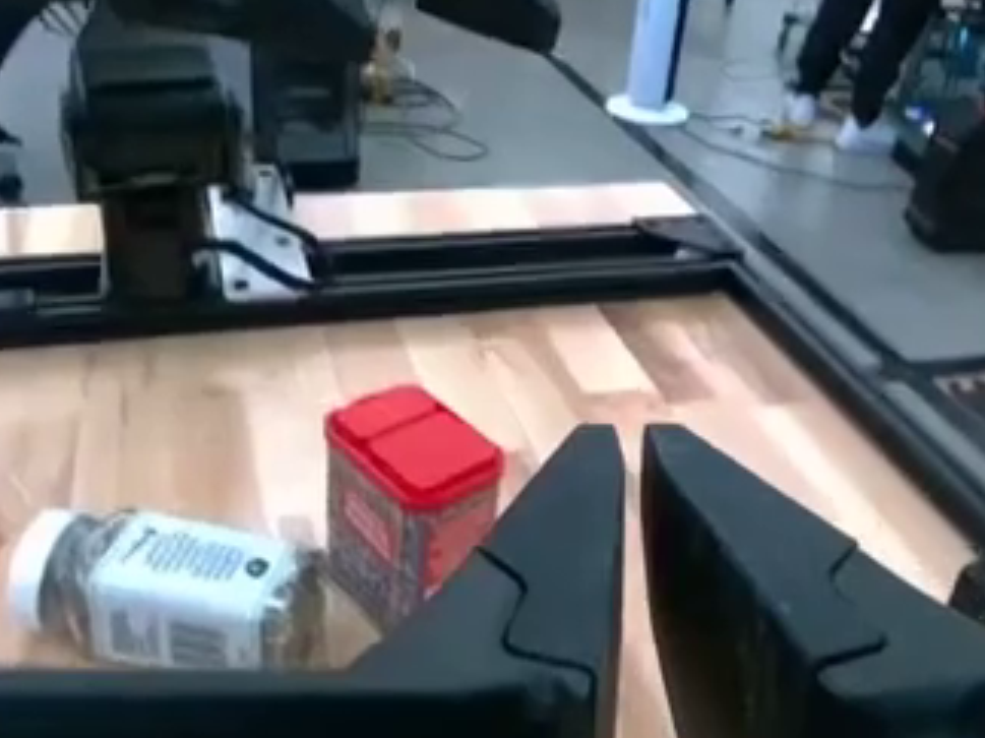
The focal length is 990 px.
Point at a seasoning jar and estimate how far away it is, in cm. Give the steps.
Pixel: (163, 590)
Edge pixels: (9, 574), (321, 608)
Apparent size = sqrt((321 - 9)^2 + (608 - 574)^2) = 314 px
True size ≈ 11.2 cm
Distance from the camera = focal length * true size / apparent size = 990 * 11.2 / 314 = 35.3 cm
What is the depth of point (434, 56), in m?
3.81
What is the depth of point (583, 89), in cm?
359.3
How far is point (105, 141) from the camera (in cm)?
49.1
